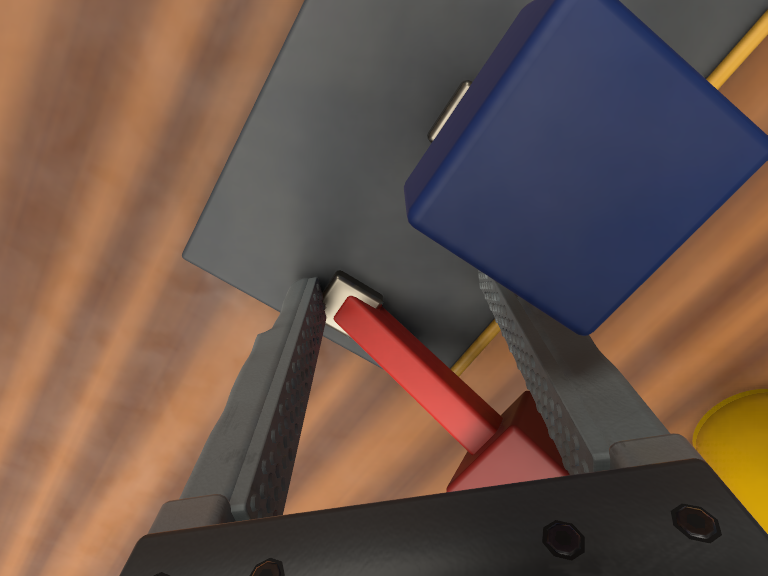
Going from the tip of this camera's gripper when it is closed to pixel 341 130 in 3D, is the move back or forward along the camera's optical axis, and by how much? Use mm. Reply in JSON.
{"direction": "back", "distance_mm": 22}

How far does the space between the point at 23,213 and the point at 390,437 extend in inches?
8.41

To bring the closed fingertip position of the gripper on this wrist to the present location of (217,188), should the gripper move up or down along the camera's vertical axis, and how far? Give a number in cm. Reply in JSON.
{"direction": "up", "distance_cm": 3.3}

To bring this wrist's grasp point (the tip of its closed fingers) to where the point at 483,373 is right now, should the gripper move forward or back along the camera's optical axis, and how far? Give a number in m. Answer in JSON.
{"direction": "forward", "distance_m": 0.060}

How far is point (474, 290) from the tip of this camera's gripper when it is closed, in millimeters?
30

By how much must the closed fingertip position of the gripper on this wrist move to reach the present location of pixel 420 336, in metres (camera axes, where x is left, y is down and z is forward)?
(-0.009, 0.023, 0.012)

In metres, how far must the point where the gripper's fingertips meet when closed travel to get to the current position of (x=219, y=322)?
0.10

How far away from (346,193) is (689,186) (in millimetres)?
114

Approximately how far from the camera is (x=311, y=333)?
142 millimetres

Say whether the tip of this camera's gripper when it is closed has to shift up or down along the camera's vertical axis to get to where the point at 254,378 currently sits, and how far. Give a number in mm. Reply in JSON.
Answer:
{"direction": "down", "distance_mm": 26}

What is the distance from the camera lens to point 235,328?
0.720ft

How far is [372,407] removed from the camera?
0.24 meters

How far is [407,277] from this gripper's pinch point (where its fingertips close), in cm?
0.4

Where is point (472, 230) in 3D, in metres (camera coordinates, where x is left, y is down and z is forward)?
(-0.013, -0.008, 0.061)

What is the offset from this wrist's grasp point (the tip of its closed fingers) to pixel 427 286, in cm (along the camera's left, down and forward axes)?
(-1.1, 0.2, 0.2)

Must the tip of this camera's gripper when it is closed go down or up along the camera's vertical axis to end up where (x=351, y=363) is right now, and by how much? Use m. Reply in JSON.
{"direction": "down", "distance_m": 0.043}

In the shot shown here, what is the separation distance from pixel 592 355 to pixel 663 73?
6.0cm

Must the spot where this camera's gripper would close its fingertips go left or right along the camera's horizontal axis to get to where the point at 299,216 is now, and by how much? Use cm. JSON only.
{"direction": "left", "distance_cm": 3.7}

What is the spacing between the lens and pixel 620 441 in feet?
0.24

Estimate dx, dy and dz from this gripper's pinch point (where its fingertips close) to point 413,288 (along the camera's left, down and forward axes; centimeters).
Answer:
(-0.6, 0.3, 0.2)
